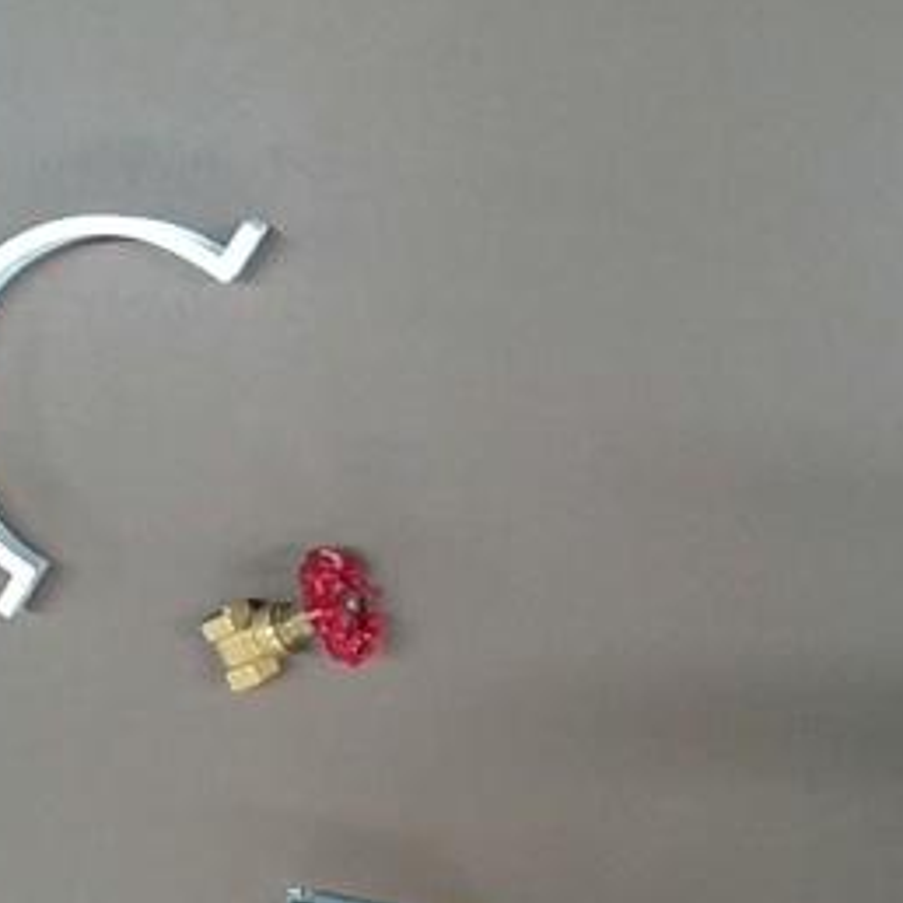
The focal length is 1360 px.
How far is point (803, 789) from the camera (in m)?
0.62
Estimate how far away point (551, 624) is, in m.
0.60
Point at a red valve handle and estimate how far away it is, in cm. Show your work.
Pixel: (341, 607)
Edges: (316, 547), (366, 659)
Apparent size = √((366 - 316)² + (659 - 547)²) = 123 px
Physical size ≈ 5.1 cm
Distance from the camera = focal length × physical size / apparent size = 1360 × 5.1 / 123 = 56.4 cm
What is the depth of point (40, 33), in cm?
55.6
